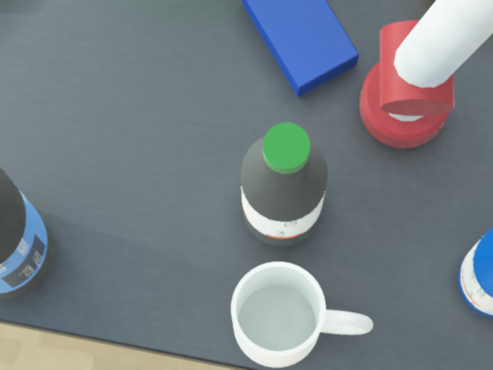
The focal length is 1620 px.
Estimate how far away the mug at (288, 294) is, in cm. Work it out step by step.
Real size ≈ 6.8 cm
Endpoints: (275, 262), (311, 348)
Size in the image = √((311 − 275)² + (348 − 262)²) = 93 px
Depth = focal length × real size / size in the image = 1620 × 6.8 / 93 = 118.5 cm
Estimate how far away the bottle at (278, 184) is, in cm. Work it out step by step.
Real size ≈ 5.8 cm
Endpoints: (241, 184), (326, 184)
Size in the image = 326 − 241 = 85 px
Depth = focal length × real size / size in the image = 1620 × 5.8 / 85 = 110.5 cm
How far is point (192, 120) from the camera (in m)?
1.264
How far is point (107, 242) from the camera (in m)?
1.247
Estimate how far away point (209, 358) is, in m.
1.229
